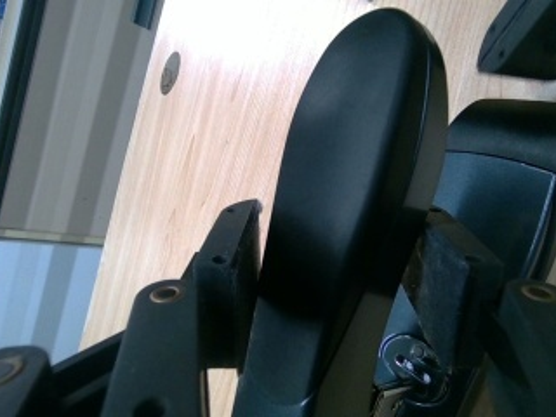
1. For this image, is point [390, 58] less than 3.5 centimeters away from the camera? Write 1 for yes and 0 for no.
0
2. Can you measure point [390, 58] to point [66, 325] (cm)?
Roughly 160.5 centimeters in a straight line.
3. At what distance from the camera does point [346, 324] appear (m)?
Approximately 0.074 meters.
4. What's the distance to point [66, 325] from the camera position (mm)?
It's 1393 millimeters away.
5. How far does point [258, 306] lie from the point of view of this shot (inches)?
Maybe 3.5 inches.
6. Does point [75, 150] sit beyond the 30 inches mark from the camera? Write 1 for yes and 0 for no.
1
